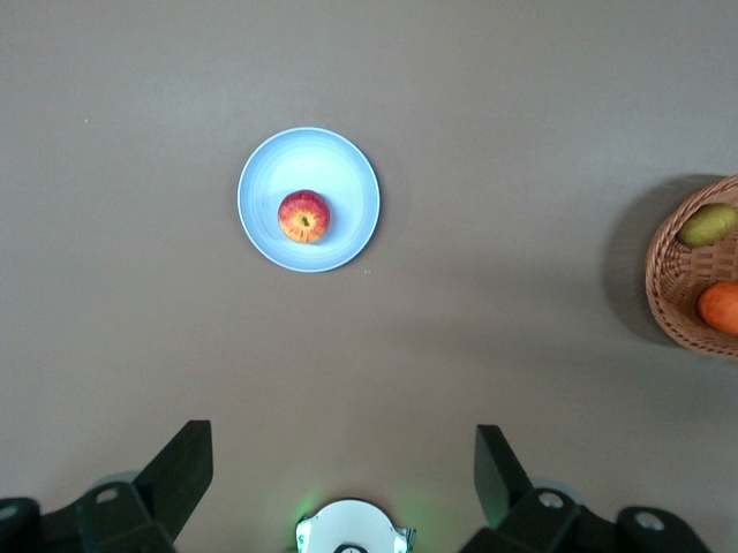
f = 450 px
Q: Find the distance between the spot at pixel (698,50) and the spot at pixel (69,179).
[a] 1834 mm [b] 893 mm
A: [b] 893 mm
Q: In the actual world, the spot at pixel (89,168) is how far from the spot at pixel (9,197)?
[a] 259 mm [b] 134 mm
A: [b] 134 mm
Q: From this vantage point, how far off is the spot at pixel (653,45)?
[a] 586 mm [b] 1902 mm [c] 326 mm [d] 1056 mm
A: [a] 586 mm
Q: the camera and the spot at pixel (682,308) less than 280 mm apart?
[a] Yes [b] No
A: [b] No
